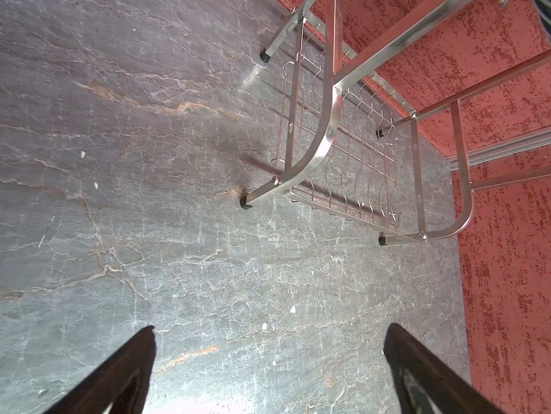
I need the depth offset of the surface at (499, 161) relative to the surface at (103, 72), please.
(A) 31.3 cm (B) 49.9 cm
B
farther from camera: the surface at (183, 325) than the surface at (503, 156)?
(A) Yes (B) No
B
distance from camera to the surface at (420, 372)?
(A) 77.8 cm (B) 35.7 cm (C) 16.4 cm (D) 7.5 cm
D
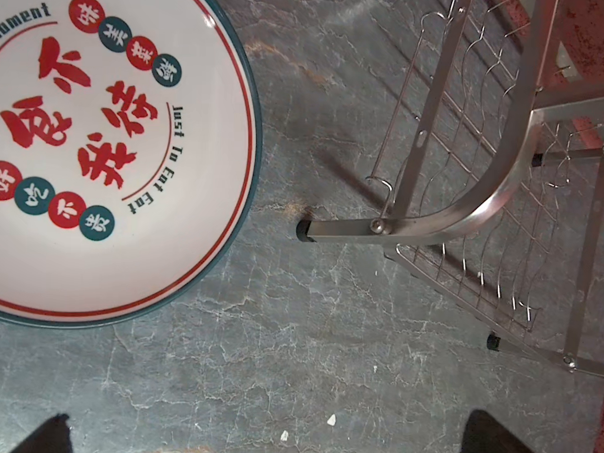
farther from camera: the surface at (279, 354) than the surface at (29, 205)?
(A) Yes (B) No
A
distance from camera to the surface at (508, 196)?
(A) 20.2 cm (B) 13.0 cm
A
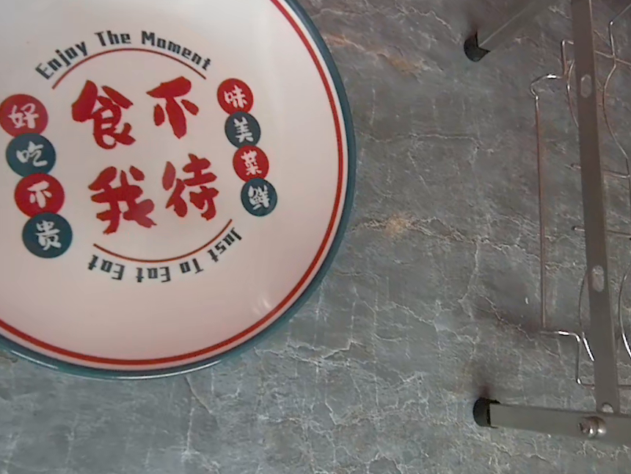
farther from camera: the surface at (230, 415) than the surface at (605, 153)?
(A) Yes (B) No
B
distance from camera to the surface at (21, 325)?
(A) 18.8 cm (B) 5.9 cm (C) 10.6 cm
A
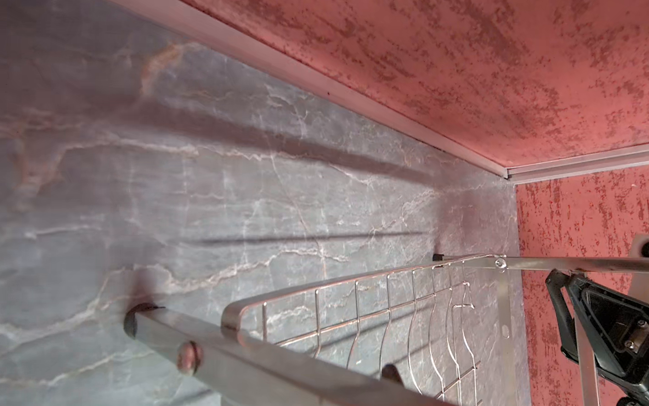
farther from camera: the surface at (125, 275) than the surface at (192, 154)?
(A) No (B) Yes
A
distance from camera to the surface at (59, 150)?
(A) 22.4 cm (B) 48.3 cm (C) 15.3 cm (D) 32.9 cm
C
